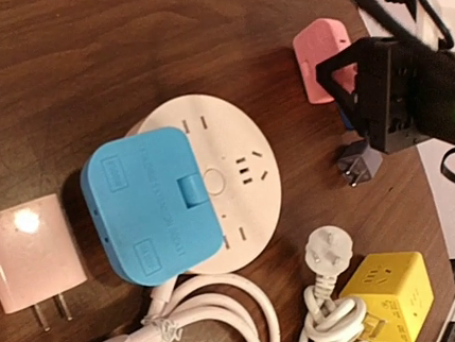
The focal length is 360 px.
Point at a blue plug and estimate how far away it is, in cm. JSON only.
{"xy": [153, 212], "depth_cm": 15.3}
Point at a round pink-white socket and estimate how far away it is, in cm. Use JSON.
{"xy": [230, 173], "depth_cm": 20.2}
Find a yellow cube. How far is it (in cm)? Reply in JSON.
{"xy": [391, 296], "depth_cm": 24.8}
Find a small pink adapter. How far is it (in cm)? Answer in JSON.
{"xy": [32, 258], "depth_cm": 13.6}
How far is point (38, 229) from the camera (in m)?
0.139
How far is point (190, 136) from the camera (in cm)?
19.0
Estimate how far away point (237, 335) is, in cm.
22.4
